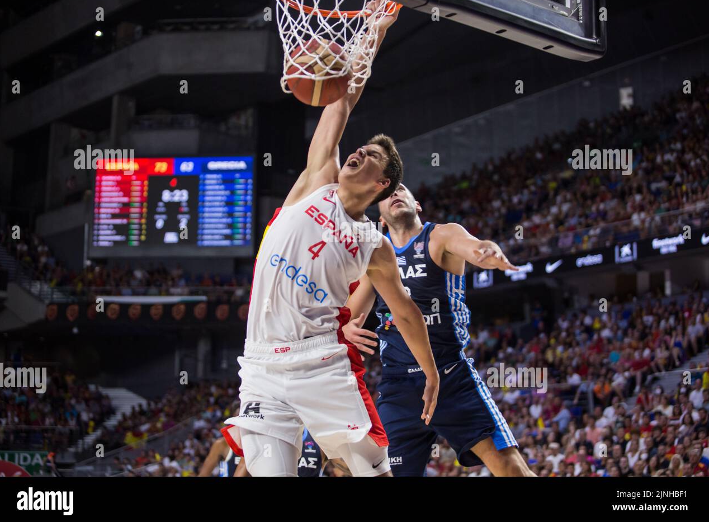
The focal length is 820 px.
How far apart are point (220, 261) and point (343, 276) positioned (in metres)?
15.4

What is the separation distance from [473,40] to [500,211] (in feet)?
14.8

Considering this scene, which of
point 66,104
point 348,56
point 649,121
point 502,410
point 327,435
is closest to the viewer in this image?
point 327,435

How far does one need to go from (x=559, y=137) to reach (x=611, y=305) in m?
5.22

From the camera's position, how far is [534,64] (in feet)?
65.4

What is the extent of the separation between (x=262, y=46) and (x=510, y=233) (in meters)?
7.06

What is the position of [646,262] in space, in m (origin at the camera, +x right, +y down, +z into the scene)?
(5.18, 0.03, 14.58)

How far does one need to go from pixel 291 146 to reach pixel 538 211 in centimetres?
682

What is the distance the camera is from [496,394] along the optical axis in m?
13.0

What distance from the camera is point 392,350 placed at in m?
5.01

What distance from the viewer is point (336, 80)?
427cm

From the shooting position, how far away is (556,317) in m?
16.0

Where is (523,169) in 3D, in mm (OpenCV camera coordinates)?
(3712, -2019, 18084)

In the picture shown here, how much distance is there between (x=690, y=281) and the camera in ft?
47.6

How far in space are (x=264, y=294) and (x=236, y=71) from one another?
15562 mm

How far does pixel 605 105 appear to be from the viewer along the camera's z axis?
18945 mm

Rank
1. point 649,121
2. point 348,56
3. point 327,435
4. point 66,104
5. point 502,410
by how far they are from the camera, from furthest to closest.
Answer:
point 66,104 → point 649,121 → point 502,410 → point 348,56 → point 327,435

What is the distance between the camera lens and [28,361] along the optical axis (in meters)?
19.8

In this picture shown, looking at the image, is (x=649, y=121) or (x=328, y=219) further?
(x=649, y=121)

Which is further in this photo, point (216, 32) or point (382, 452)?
point (216, 32)

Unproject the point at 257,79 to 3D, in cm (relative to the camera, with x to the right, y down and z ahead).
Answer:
(-224, -418, 1891)

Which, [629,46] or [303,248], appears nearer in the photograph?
[303,248]

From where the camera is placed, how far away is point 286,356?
363cm
